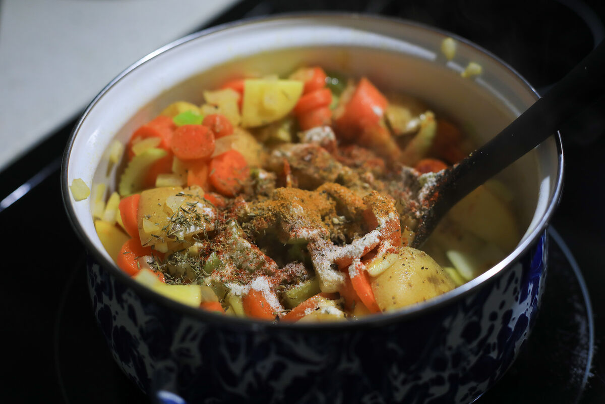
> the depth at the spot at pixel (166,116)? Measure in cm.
35.5 centimetres
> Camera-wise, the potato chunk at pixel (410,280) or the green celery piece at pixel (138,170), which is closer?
the potato chunk
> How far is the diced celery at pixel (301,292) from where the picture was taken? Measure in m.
0.287 metres
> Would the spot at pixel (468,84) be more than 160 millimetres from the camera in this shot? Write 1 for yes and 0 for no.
1
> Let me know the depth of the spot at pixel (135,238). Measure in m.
0.300 metres
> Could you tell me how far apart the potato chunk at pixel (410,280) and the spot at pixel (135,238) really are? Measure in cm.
12.3 centimetres
